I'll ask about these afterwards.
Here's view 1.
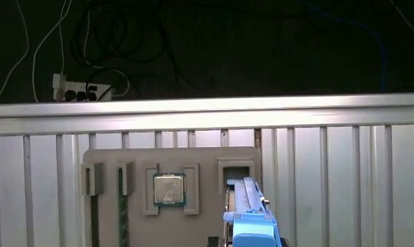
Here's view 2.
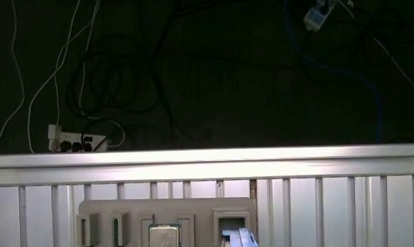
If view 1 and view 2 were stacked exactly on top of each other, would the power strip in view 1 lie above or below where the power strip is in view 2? above
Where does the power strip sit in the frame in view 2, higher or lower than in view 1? lower
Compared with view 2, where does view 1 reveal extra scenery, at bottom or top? bottom
